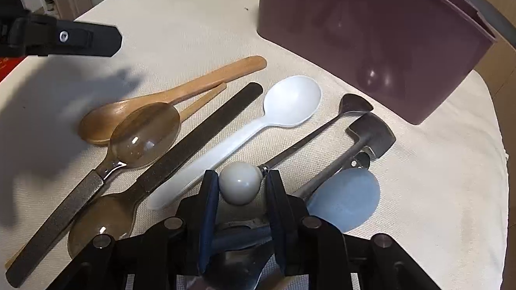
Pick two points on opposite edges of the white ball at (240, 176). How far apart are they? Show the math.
True size: about 2.3 cm
Edge pixels: (233, 205), (244, 161)
Apparent size = sqrt((244 - 233)^2 + (205 - 161)^2) = 45 px
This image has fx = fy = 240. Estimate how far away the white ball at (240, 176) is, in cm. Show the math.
Distance = focal length * true size / apparent size = 240 * 2.3 / 45 = 12.3 cm
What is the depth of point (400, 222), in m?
0.113
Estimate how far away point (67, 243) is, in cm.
9.1
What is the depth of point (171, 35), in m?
0.200
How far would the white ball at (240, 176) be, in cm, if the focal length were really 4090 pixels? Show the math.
Distance = focal length * true size / apparent size = 4090 * 2.3 / 45 = 209.0 cm
